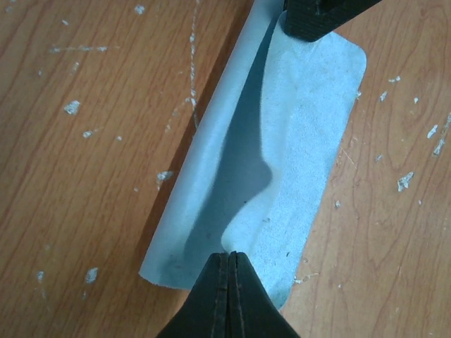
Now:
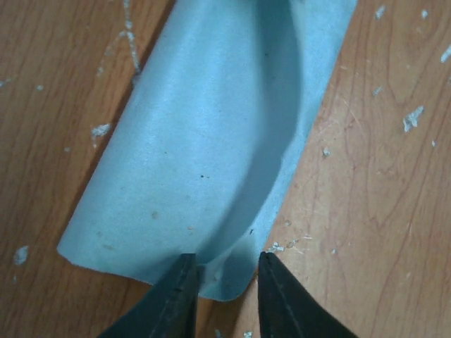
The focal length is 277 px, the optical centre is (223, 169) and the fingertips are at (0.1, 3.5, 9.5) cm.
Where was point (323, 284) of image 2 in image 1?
[330, 313]
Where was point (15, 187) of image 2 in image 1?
[92, 218]
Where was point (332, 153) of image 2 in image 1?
[342, 205]
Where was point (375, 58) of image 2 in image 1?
[378, 131]
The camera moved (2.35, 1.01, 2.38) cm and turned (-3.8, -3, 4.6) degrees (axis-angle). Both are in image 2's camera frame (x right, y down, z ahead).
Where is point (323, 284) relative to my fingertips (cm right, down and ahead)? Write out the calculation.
In image 1: (330, 313)
Lens distortion: small
Without the rotation = (330, 313) rotated by (3.8, 3, -4.6) degrees = (354, 284)
Shift in x = 354 - 323 = 31 px
Pixels from centre = 354 - 223 = 131 px
Depth = (focal length × move right - pixels from centre × move ahead) / shift = (277 × 2.35 - 131 × 2.38) / 31 = (650.95 - 311.78) / 31 = 339.17 / 31 = 10.9 cm
Right of the camera = (x - centre x) × depth / focal length = (323 - 223) × 10.9 / 277 = 3.9 cm
Down from the camera = (y - centre y) × depth / focal length = (284 - 169) × 10.9 / 277 = 4.5 cm
Offset = (right, down, depth) - fingertips = (3.9, 4.5, 10.9) - (0.1, 3.5, 9.5) = (3.8, 1.0, 1.4) cm
Is that point where the fingertips would close? maybe
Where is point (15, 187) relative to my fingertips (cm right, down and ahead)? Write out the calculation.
In image 1: (92, 218)
Lens distortion: small
Without the rotation = (92, 218) rotated by (3.8, 3, -4.6) degrees = (114, 208)
Shift in x = 114 - 15 = 99 px
Pixels from centre = 114 - 223 = -109 px
Depth = (focal length × move right - pixels from centre × move ahead) / shift = (277 × 2.35 - (-109) × 2.38) / 99 = (650.95 - (-259.42)) / 99 = 910.37 / 99 = 9.2 cm
Right of the camera = (x - centre x) × depth / focal length = (15 - 223) × 9.2 / 277 = -6.9 cm
Down from the camera = (y - centre y) × depth / focal length = (187 - 169) × 9.2 / 277 = 0.6 cm
Offset = (right, down, depth) - fingertips = (-6.9, 0.6, 9.2) - (0.1, 3.5, 9.5) = (-7.0, -2.9, -0.3) cm
Is that point where the fingertips would close? no
